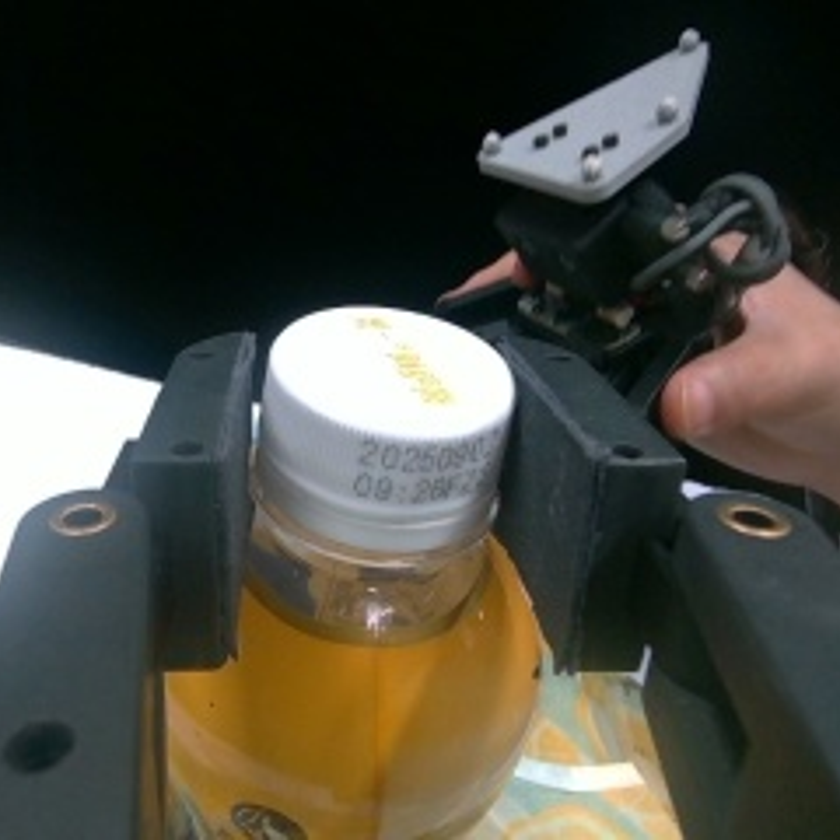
- Do you know how wide the white cap near <386, 400> is? Give it in meters.
- 0.030 m
- Roughly how far is the bottle near <351, 736> from the white cap near <386, 400> in the actual scene? Give it in meters.
- 0.043 m
- Camera-to-bottle near <351, 736> range? Give it in meters.
- 0.097 m
- Depth estimate for the white cap near <386, 400>, please. Give it in meters.
- 0.091 m
